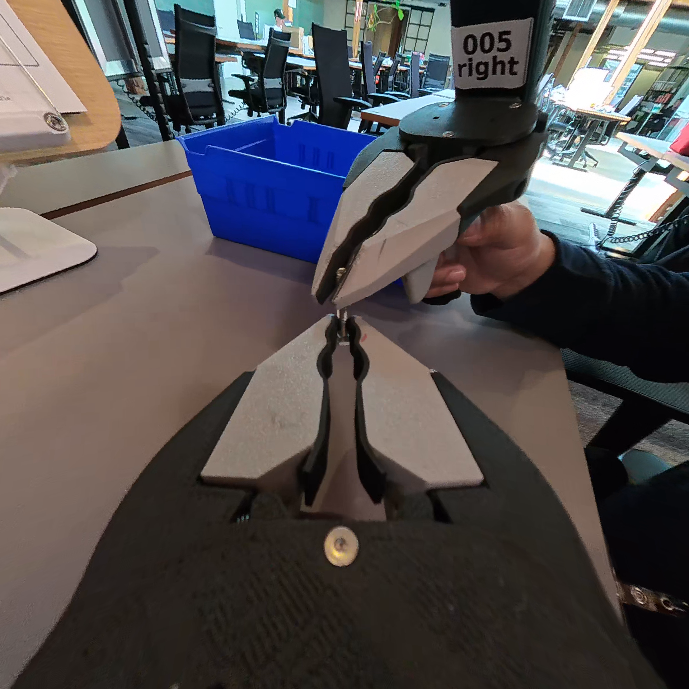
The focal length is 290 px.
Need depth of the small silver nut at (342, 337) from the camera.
13.6 cm.
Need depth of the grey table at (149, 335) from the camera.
23.7 cm.
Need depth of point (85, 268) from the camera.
28.6 cm.
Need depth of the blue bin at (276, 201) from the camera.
29.9 cm.
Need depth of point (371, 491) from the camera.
16.5 cm.
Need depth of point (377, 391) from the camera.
8.8 cm.
